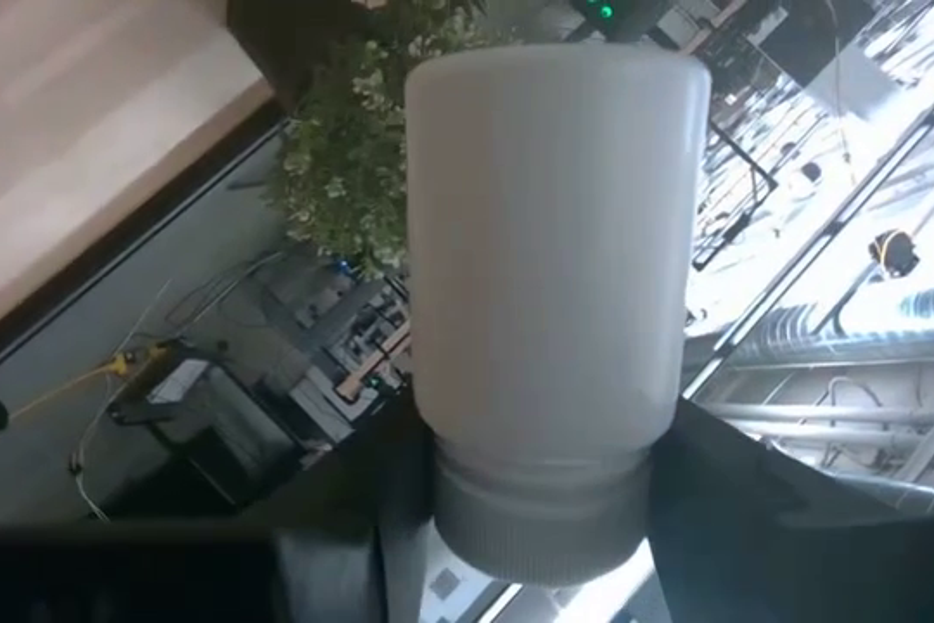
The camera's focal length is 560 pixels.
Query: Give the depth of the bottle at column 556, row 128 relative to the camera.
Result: about 68 mm
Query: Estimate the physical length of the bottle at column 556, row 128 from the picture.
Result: about 74 mm
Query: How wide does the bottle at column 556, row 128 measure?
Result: about 39 mm
